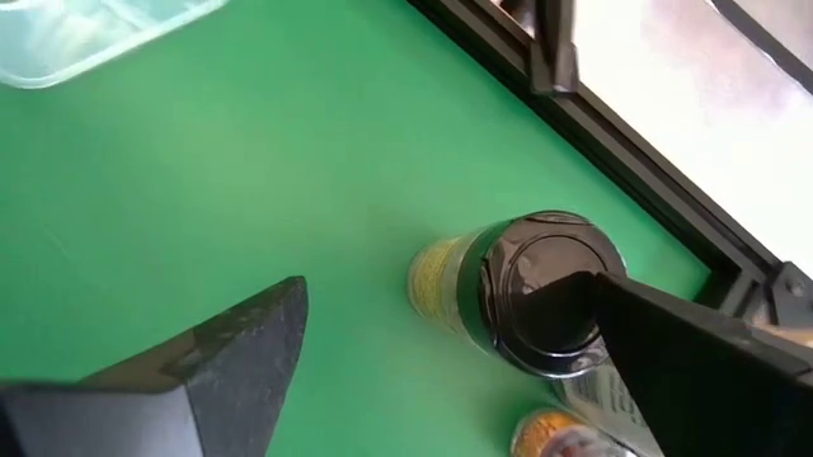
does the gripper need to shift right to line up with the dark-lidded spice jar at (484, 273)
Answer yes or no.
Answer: Yes.
